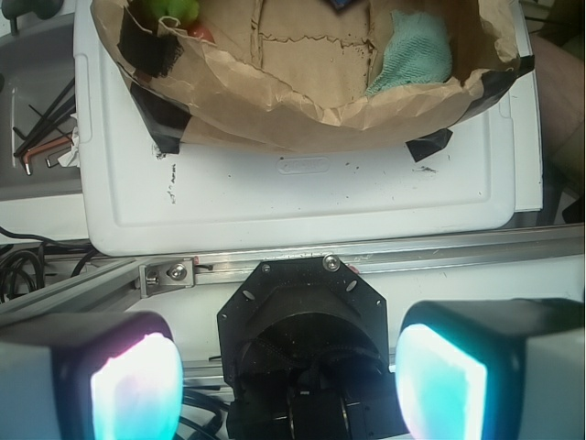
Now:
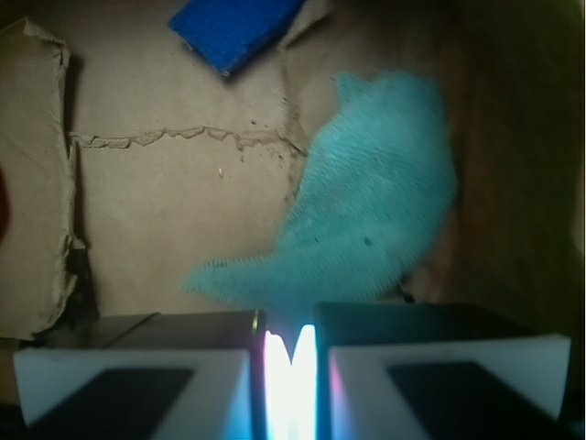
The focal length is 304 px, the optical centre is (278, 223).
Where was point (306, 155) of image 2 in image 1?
[376, 49]
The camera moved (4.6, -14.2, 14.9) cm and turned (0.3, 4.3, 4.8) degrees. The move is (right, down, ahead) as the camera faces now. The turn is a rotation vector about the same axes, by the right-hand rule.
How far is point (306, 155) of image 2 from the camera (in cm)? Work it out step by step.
Same point in image 1: (376, 49)
Lens distortion: too large to triangulate
Estimated depth ≈ 14.1 cm
